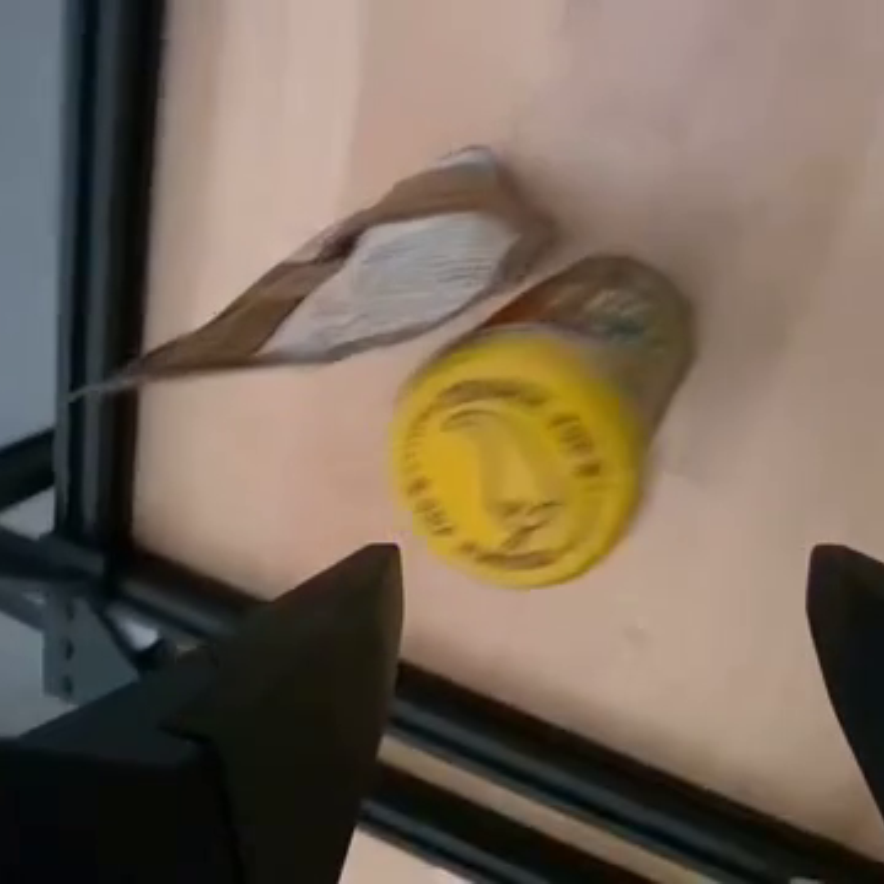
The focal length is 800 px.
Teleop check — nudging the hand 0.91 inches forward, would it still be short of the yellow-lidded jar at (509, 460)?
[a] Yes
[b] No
a
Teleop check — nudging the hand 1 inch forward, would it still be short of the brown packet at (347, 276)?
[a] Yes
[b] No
a
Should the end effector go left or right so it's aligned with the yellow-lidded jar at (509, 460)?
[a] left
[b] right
a
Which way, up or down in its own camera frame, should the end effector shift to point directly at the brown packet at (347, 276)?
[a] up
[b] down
a
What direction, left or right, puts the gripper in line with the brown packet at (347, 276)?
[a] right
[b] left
b
